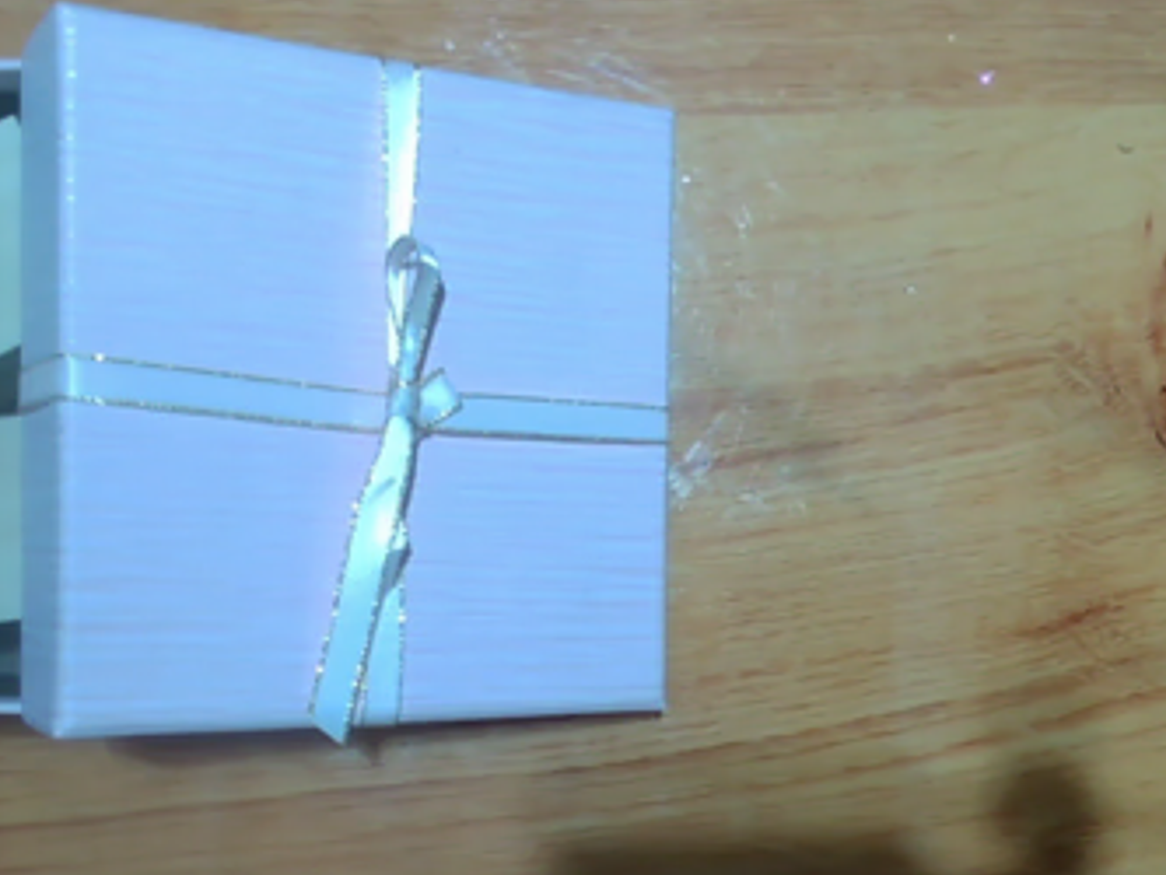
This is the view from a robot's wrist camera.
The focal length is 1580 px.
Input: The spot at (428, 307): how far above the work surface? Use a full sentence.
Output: The spot at (428, 307) is 2.8 in above the work surface.
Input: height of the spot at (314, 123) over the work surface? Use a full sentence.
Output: Relative to the work surface, the height of the spot at (314, 123) is 3.0 in.
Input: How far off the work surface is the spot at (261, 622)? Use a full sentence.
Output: The spot at (261, 622) is 3.2 in above the work surface.
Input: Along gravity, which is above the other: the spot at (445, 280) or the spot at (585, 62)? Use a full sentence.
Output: Of the spot at (445, 280) and the spot at (585, 62), the spot at (445, 280) is higher.
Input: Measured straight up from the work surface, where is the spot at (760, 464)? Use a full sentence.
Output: Relative to the work surface, the height of the spot at (760, 464) is 0.0 in.
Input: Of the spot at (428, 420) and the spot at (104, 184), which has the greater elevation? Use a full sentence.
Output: The one that's higher is the spot at (104, 184).
